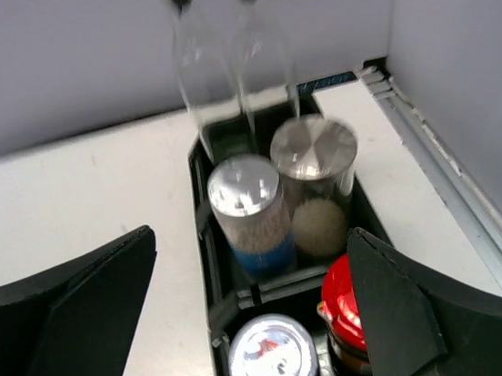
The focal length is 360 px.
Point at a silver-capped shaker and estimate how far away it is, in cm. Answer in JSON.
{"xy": [316, 182], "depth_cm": 27.1}
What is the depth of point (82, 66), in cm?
55.3
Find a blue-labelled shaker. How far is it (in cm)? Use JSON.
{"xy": [247, 211], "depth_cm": 26.3}
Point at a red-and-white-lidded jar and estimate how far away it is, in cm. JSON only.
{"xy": [273, 359], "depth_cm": 23.7}
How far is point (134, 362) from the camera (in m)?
0.36
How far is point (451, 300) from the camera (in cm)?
7.6
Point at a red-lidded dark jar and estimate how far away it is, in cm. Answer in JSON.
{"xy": [346, 311], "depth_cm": 21.5}
